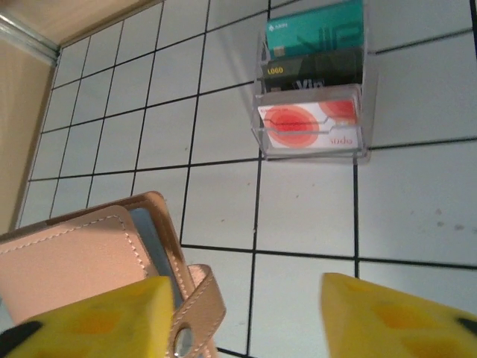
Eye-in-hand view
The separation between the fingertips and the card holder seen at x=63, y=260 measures 7.1 cm.
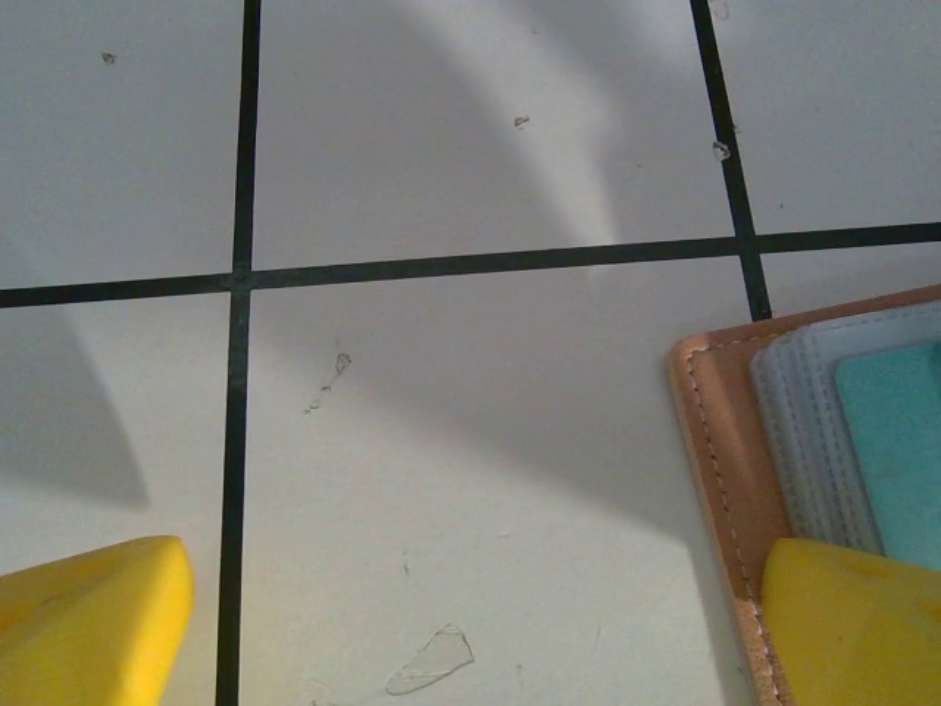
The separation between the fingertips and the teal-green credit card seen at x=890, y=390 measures 7.4 cm.
